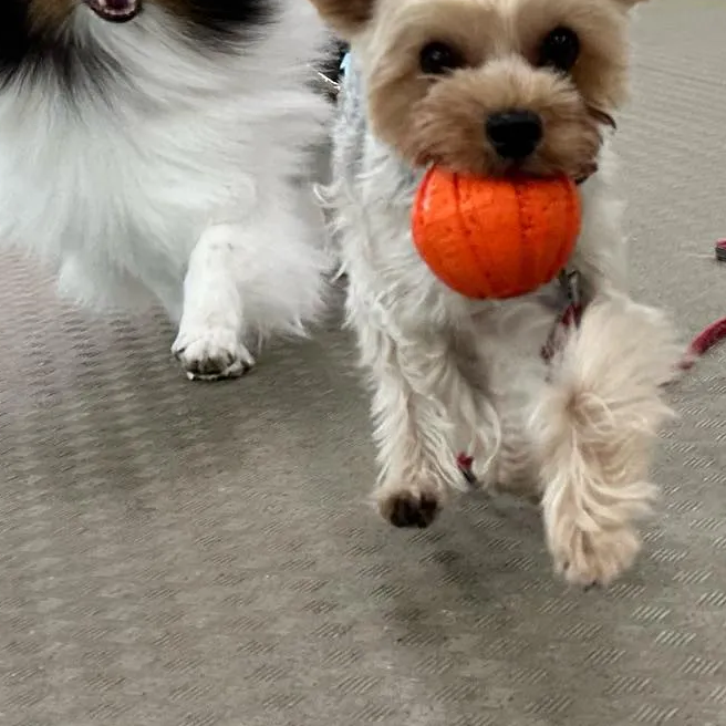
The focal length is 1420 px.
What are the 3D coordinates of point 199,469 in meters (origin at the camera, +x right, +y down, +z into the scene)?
(-0.18, 0.11, 1.59)

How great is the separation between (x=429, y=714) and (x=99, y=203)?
1110mm

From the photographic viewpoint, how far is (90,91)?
199cm

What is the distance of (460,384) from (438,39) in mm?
330

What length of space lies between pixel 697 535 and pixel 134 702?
504mm

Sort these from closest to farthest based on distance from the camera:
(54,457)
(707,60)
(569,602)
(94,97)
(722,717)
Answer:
(722,717), (569,602), (54,457), (94,97), (707,60)

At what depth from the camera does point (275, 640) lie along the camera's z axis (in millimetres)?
1204

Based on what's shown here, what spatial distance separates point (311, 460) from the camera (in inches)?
61.8

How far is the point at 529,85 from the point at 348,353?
82 centimetres

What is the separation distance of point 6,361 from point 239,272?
1.21ft

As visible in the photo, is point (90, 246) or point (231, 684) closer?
point (231, 684)

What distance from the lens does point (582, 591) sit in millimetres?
1212

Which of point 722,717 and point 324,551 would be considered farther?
point 324,551

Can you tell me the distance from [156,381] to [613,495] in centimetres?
91

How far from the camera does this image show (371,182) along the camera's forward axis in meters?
1.34

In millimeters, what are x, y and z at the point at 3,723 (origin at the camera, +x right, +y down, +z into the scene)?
(-270, 269, 1126)

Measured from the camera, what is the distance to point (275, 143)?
2.12 meters

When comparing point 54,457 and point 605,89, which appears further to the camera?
point 54,457

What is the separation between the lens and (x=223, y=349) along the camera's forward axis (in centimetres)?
187

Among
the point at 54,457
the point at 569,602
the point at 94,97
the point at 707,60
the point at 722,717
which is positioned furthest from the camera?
the point at 707,60

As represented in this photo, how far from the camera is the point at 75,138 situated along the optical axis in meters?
1.99

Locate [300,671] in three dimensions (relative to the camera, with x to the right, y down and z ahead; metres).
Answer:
(-0.05, 0.24, 1.15)

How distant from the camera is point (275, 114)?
2113 mm
